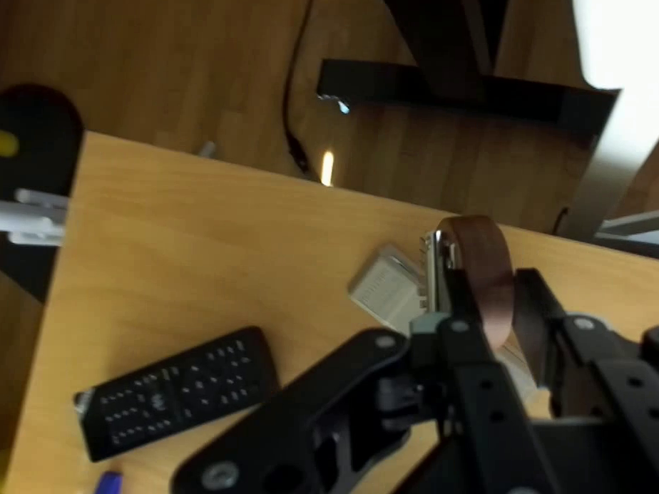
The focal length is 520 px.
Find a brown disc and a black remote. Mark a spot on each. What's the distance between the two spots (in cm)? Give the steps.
Brown disc: pixel (473, 234), depth: about 18.2 cm
Black remote: pixel (207, 382), depth: about 37.6 cm
Gap across the image: about 19.4 cm
Depth gap = 37.6 - 18.2 = 19.4 cm
Straight-line distance = sqrt(gap across the image^2 + depth gap^2) = sqrt(19.4^2 + 19.4^2) = 27.4 cm
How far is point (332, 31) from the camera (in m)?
1.219
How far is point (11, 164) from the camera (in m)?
1.397
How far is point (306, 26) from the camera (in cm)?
123.5
